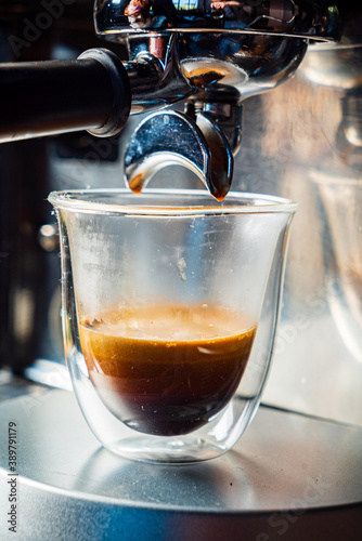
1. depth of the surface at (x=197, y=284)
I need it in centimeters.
Depth: 26.7 cm.
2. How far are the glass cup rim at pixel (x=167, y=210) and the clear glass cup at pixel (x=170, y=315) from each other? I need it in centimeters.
Straight line: 2.7 cm.
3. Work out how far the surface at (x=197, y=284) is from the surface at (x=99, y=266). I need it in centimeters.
My estimate is 2.5 cm.
